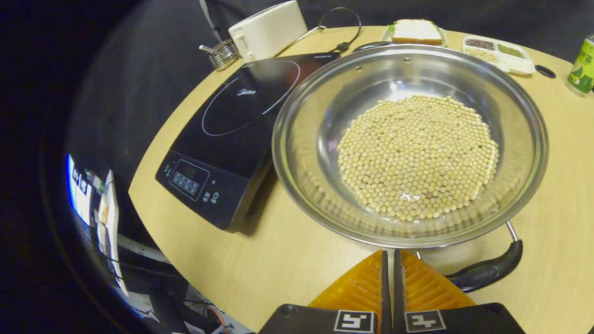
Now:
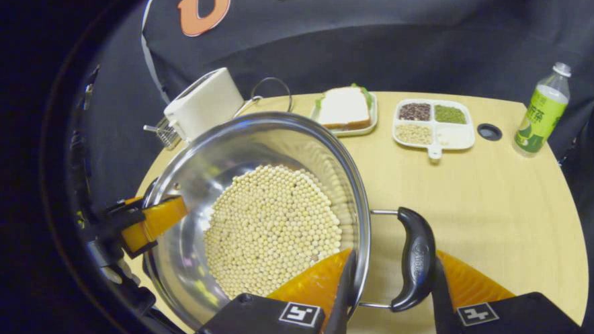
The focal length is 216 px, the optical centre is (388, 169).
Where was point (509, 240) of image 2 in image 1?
[573, 150]
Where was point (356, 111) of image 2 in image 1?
[429, 33]
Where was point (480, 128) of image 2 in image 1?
[537, 66]
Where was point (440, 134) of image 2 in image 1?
[504, 61]
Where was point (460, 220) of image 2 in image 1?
hidden
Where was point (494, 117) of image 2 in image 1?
[548, 64]
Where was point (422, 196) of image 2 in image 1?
hidden
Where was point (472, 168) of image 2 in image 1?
[534, 90]
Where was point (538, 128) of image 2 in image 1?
[588, 70]
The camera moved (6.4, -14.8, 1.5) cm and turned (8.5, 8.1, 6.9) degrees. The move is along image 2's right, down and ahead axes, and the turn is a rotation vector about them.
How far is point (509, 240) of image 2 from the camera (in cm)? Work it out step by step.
Match in image 1: (573, 150)
Lens distortion: too large to triangulate
Depth by eye ≈ 27.0 cm
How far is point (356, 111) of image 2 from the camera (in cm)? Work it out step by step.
Match in image 1: (429, 33)
Lens distortion: too large to triangulate
Depth by eye ≈ 42.5 cm
